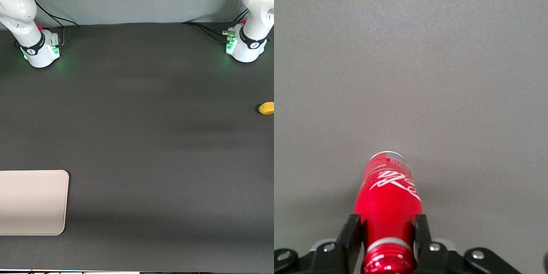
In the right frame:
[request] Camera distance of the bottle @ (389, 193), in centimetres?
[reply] about 15.7 cm
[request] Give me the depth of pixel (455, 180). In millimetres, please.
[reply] about 301 mm
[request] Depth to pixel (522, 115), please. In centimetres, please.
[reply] about 29.8 cm
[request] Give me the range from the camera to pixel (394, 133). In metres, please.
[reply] about 0.284 m
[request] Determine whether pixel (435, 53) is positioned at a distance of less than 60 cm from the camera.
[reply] yes
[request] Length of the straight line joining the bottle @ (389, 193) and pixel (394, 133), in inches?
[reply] about 5.3 in
